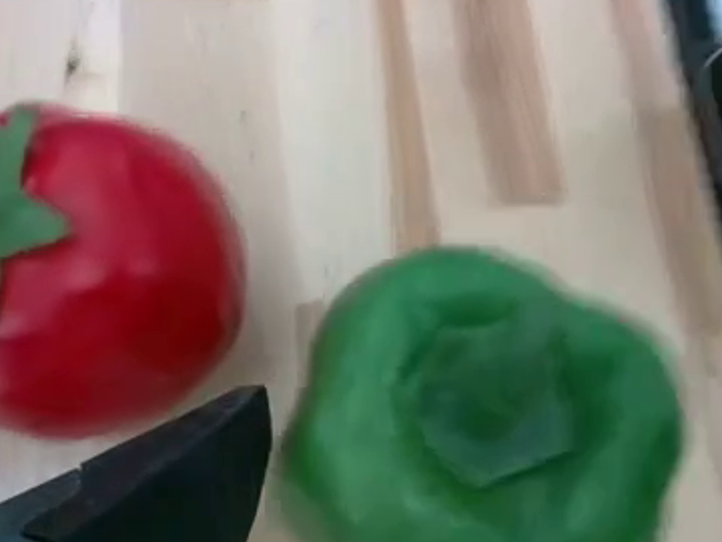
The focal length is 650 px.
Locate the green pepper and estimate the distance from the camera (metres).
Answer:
(482, 438), 0.120 metres

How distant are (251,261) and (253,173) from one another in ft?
0.088

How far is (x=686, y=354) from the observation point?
19.1cm

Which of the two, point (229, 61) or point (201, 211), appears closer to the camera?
point (201, 211)

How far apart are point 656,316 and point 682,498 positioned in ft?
0.183

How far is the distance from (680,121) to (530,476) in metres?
0.157

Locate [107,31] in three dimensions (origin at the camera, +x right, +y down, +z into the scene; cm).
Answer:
(-7.3, -7.0, 20.4)

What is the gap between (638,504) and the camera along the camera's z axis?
4.35 inches

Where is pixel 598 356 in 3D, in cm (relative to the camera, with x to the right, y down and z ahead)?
(4.6, 1.7, 12.1)

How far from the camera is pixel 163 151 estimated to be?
135 mm

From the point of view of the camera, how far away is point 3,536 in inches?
2.50

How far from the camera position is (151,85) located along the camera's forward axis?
20.0 cm

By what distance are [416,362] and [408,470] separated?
0.020m

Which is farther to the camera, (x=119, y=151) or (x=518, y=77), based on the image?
(x=518, y=77)

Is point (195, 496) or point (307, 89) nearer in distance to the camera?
point (195, 496)

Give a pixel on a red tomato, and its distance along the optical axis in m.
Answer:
[53, 267], 0.120 m

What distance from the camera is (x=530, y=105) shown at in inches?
8.32

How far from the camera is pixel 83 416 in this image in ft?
0.419

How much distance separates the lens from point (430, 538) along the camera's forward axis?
0.113 meters
